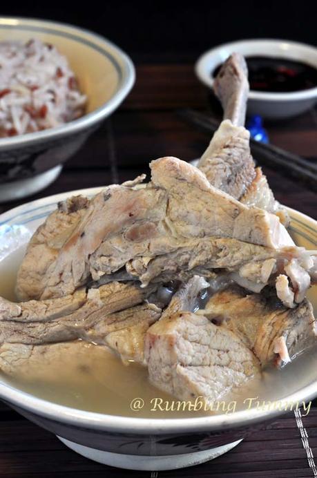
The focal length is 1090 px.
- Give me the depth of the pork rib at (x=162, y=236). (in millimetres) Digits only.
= 474
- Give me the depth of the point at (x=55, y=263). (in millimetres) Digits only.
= 502
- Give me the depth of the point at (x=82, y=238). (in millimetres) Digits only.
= 489
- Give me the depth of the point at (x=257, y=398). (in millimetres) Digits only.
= 474
